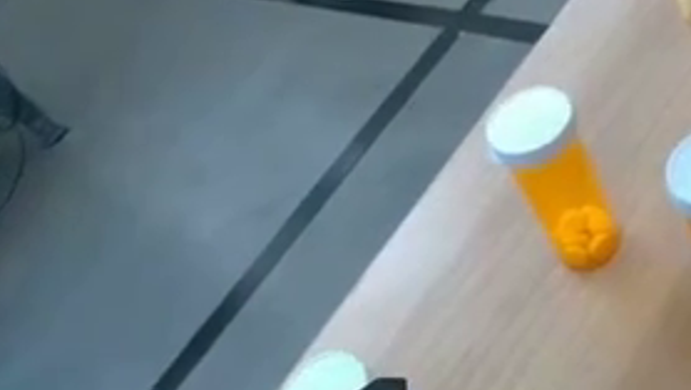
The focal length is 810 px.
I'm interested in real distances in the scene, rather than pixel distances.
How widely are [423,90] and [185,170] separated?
2.383ft

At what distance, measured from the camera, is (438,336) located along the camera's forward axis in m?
0.273

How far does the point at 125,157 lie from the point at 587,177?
7.975ft

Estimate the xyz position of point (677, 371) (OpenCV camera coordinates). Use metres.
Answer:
(0.095, 0.051, 0.217)

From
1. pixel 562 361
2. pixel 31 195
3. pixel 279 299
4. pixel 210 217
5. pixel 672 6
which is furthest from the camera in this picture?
pixel 31 195

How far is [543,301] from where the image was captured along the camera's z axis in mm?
258

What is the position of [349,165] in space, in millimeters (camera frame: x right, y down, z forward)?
(16, -69, 1996)

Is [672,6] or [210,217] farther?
[210,217]

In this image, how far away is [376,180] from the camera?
75.22 inches

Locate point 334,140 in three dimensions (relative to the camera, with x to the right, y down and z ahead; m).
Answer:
(-0.020, -0.134, 2.097)

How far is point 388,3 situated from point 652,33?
2.112m

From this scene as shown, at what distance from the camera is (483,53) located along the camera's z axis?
6.578 feet

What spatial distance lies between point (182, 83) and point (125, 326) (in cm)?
91.2

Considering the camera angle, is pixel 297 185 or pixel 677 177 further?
pixel 297 185

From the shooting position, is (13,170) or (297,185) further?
(13,170)

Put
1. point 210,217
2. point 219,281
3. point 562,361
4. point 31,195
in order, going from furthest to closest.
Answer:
point 31,195 → point 210,217 → point 219,281 → point 562,361

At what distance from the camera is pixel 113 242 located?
230.9 cm

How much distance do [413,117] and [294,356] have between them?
65.4 centimetres

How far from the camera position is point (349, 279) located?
1751mm

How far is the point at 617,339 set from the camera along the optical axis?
234 mm

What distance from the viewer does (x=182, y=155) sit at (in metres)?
2.413

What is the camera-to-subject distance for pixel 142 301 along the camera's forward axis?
207.9 cm

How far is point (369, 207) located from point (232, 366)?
45.8 cm
